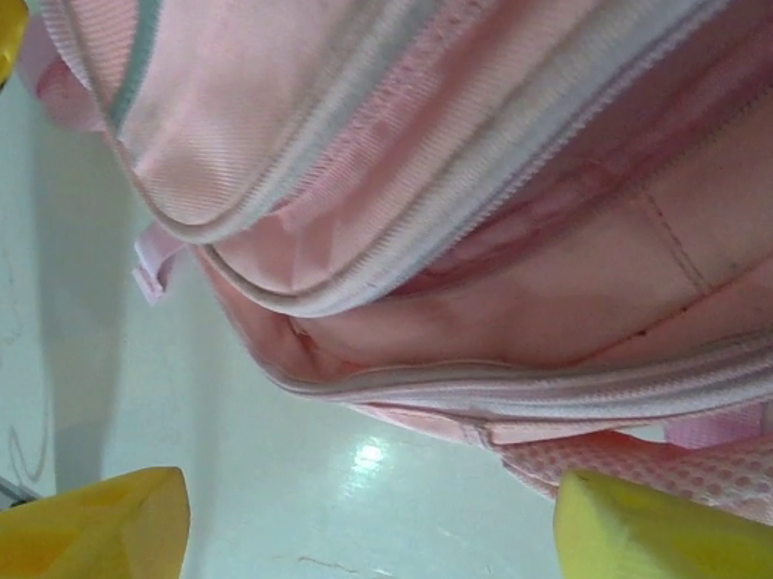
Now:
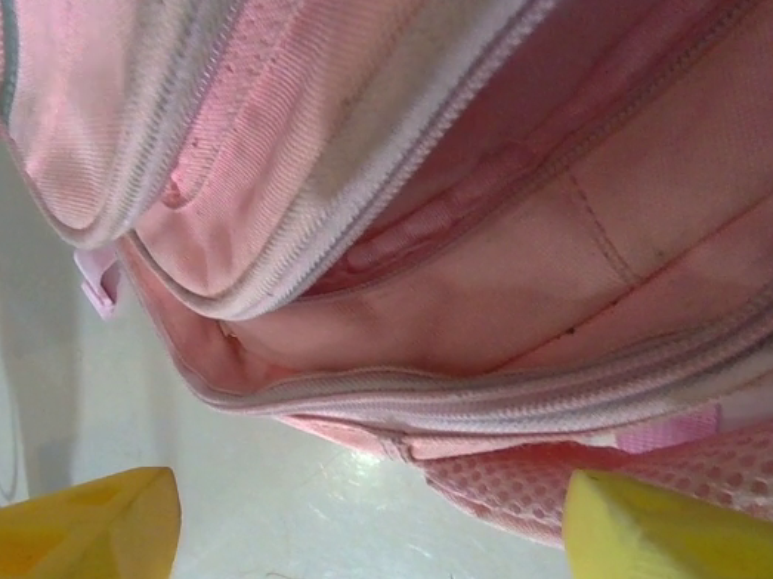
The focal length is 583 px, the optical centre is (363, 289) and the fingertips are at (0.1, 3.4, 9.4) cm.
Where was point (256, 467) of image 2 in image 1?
[299, 454]
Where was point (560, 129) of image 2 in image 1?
[639, 153]
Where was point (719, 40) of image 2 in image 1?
out of view
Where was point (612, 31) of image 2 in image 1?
[689, 68]
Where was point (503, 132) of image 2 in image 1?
[584, 154]
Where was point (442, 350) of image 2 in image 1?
[521, 346]
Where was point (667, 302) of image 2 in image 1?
[737, 308]
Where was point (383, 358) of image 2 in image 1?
[462, 352]
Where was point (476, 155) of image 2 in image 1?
[556, 174]
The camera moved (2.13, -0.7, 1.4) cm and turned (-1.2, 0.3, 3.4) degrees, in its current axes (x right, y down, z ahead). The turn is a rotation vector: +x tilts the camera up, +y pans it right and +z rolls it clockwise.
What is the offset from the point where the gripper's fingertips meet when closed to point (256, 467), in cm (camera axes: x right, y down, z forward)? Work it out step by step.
Same point in image 1: (299, 454)
Lens distortion: small
With the camera's turn undone = (299, 454) rotated by (1.2, -0.3, -3.4) degrees = (306, 445)
Shift in x = 306 - 256 = 50 px
Pixels from centre = 306 - 363 = -57 px
Depth = (focal length · move right - pixels from centre · move ahead) / shift = (583 · 2.13 - (-57) · 1.4) / 50 = (1241.79 - (-79.8)) / 50 = 1321.59 / 50 = 26.4 cm
Right of the camera = (x - centre x) · depth / focal length = (256 - 363) · 26.4 / 583 = -4.8 cm
Down from the camera = (y - centre y) · depth / focal length = (467 - 289) · 26.4 / 583 = 8.1 cm
Offset = (right, down, depth) - fingertips = (-4.8, 8.1, 26.4) - (0.1, 3.4, 9.4) = (-4.9, 4.7, 17.0) cm
Would closing now pinch that exact spot? no
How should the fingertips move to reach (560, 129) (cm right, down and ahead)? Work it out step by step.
Same point in image 1: (639, 153)
Lens distortion: small
With the camera's turn undone = (639, 153) rotated by (1.2, -0.3, -3.4) degrees = (628, 124)
Shift in x = 628 - 560 = 68 px
Pixels from centre = 628 - 363 = 265 px
Depth = (focal length · move right - pixels from centre · move ahead) / shift = (583 · 2.13 - 265 · 1.4) / 68 = (1241.79 - 371) / 68 = 870.79 / 68 = 12.8 cm
Right of the camera = (x - centre x) · depth / focal length = (560 - 363) · 12.8 / 583 = 4.3 cm
Down from the camera = (y - centre y) · depth / focal length = (129 - 289) · 12.8 / 583 = -3.5 cm
Offset = (right, down, depth) - fingertips = (4.3, -3.5, 12.8) - (0.1, 3.4, 9.4) = (4.2, -6.9, 3.4) cm
Would closing now pinch that exact spot? no
